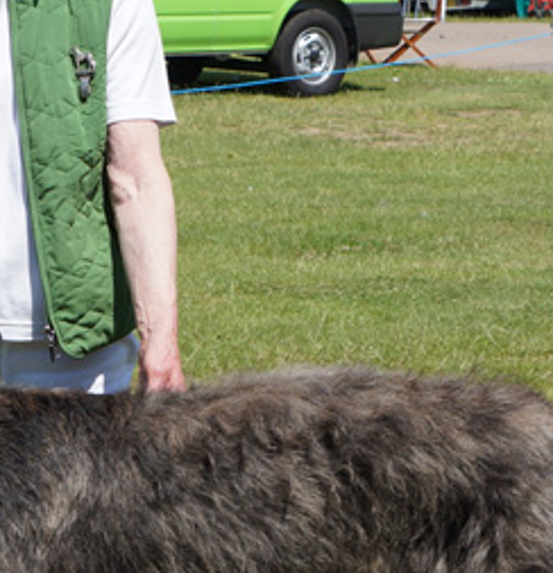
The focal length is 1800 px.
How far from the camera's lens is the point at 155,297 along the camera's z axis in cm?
401

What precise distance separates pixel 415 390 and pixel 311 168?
13228mm

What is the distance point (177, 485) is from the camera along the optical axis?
361 centimetres

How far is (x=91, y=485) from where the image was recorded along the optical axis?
11.9 ft

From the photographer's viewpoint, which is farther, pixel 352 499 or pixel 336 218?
pixel 336 218

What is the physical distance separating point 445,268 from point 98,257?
824 cm

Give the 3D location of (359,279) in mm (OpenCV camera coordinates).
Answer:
(536, -42, 11720)

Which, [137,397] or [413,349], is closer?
[137,397]

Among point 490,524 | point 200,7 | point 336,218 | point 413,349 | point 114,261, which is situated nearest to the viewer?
point 490,524

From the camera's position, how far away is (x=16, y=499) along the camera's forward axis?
3604 millimetres

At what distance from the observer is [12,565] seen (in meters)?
3.57

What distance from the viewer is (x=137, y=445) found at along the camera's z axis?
366 centimetres

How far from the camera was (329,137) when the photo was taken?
19060 millimetres

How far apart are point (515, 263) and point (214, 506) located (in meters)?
9.06

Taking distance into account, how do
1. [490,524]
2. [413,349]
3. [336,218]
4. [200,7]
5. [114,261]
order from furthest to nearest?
[200,7] → [336,218] → [413,349] → [114,261] → [490,524]

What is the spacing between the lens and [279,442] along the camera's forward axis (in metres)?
3.60

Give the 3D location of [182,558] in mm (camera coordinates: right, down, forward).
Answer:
(-190, 550, 3606)

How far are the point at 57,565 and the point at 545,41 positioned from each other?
2872cm

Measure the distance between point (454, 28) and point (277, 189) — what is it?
64.1 ft

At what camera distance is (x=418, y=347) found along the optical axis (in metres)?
9.70

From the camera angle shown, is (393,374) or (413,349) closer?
(393,374)

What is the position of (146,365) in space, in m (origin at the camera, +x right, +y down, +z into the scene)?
(-0.29, 0.17, 3.96)

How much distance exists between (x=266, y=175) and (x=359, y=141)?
8.65 feet
